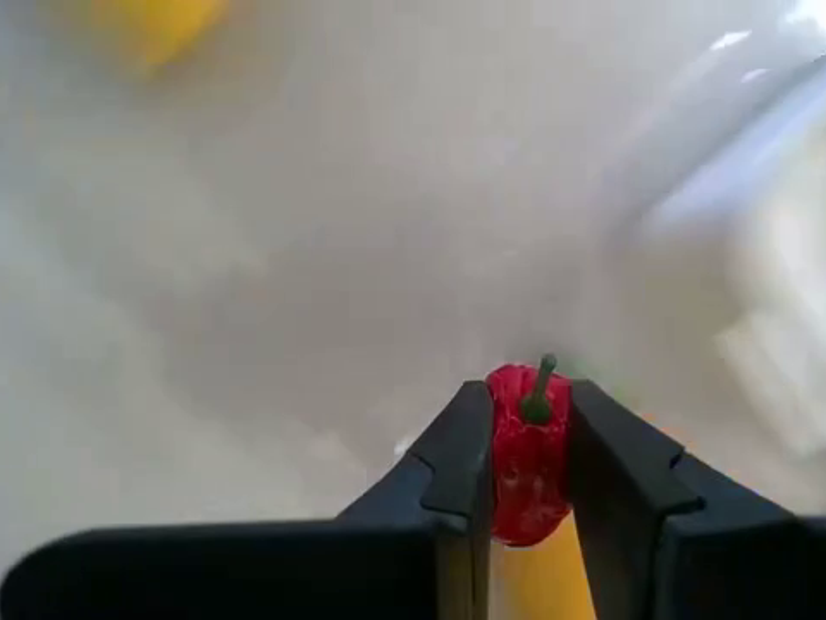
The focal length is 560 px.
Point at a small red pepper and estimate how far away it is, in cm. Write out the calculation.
Location: (529, 390)
Endpoints: (526, 366), (534, 544)
Apparent size = √((534 − 526)² + (544 − 366)²) = 178 px
Real size ≈ 3.2 cm
Distance = focal length × real size / apparent size = 560 × 3.2 / 178 = 10.1 cm
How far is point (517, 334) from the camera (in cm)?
22.7
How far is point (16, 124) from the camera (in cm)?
17.5
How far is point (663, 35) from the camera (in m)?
0.244
